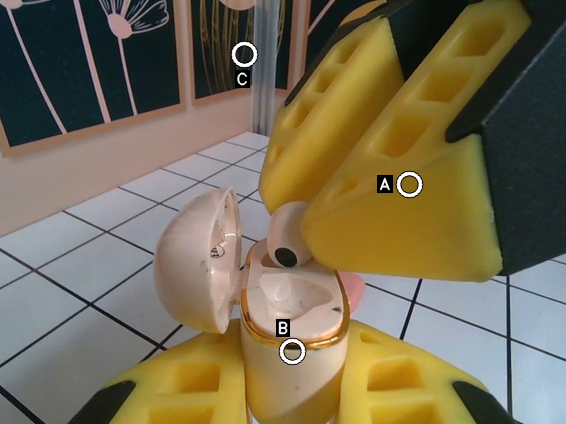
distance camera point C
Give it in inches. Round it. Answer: around 32 inches
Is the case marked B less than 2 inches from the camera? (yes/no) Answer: no
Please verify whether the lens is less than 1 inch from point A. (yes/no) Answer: no
